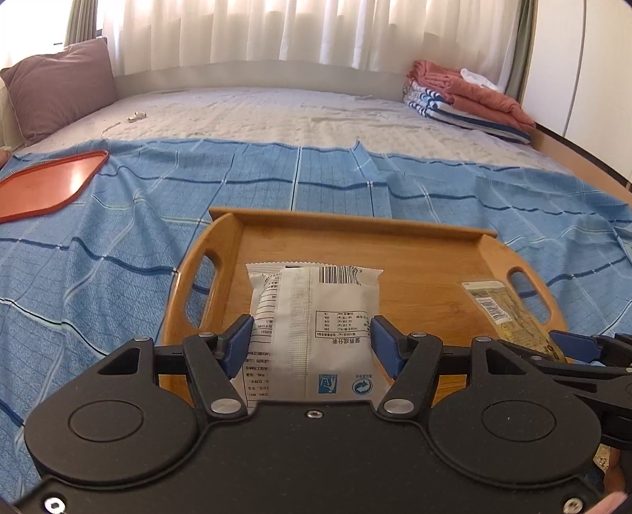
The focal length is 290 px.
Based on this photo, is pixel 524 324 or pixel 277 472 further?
pixel 524 324

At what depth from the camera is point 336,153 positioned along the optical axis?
0.57 m

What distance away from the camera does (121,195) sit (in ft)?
1.20

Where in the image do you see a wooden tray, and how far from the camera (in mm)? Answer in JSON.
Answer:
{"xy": [356, 233], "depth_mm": 337}

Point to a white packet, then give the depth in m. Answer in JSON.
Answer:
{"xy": [316, 312], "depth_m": 0.150}

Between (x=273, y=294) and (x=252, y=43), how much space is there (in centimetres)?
139.8

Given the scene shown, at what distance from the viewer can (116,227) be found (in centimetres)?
30.5

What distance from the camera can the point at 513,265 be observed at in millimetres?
294

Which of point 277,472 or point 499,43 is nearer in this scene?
point 277,472

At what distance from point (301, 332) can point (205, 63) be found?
1474mm

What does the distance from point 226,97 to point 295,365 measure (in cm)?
117.2

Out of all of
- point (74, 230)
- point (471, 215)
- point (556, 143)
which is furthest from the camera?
point (556, 143)

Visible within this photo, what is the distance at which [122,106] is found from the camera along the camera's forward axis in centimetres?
97.7

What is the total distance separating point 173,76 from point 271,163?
1.19m

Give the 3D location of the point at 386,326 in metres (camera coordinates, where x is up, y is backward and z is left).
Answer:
(-0.034, -0.126, -0.032)

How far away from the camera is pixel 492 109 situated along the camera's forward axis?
98.6 cm

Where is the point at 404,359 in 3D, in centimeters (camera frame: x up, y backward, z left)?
(-3.8, -9.4, -3.1)

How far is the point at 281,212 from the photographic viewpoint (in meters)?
0.33

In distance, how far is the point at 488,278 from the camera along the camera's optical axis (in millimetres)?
302
